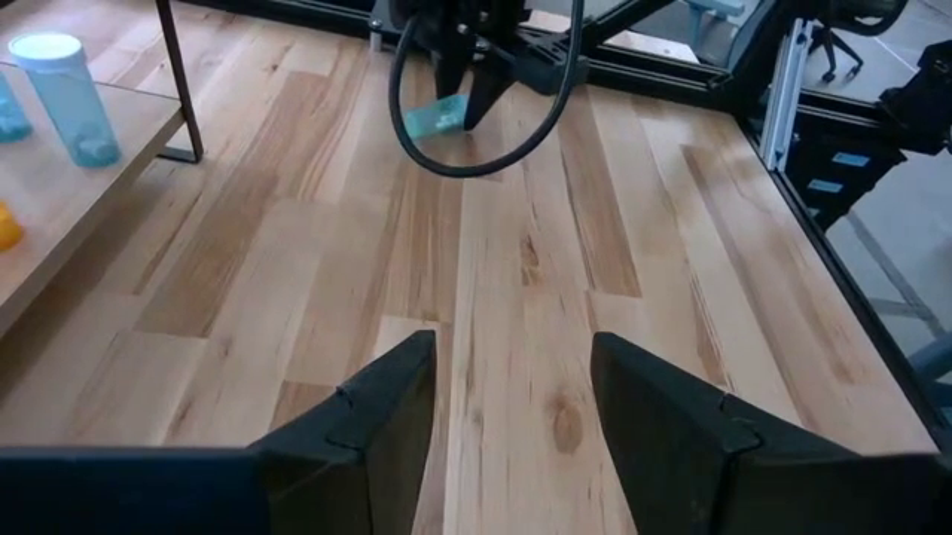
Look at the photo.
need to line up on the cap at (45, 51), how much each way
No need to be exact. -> Left: 8 inches; up: 3 inches
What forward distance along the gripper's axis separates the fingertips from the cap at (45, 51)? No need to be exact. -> 6 inches
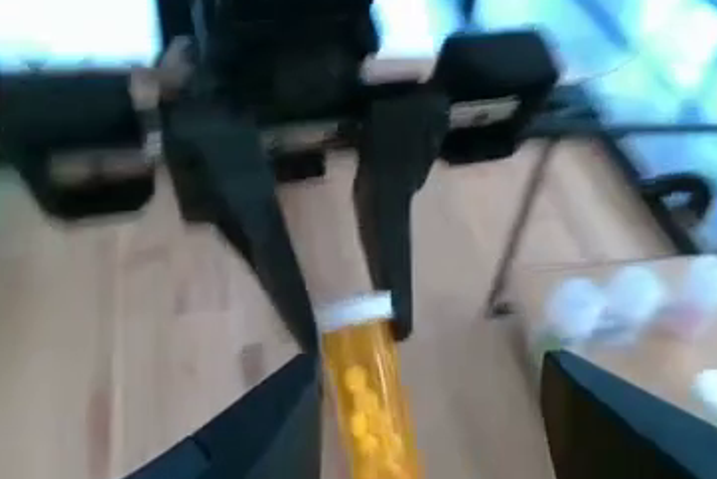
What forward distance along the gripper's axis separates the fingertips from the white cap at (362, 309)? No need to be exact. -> 4 inches
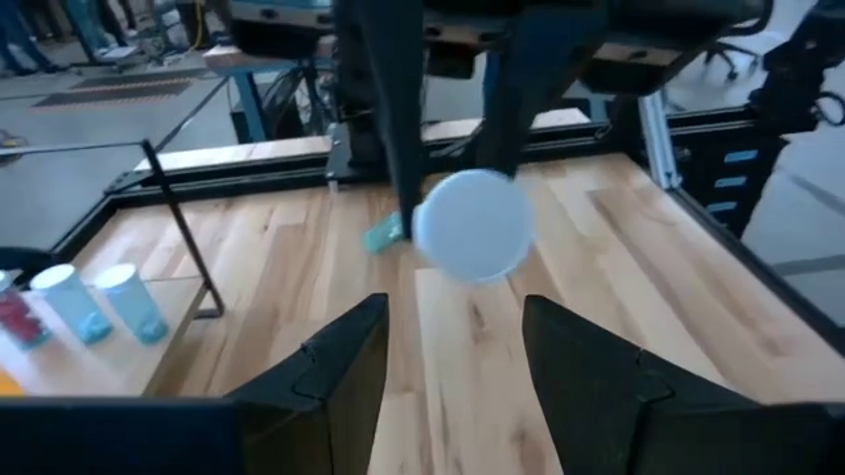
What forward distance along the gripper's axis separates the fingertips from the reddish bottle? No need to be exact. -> 7 inches
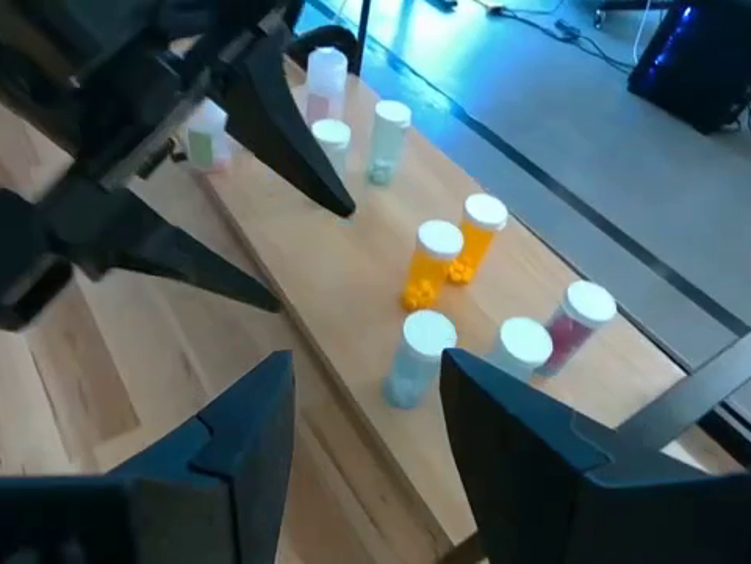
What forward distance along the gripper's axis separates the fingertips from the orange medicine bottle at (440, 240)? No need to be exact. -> 7 inches
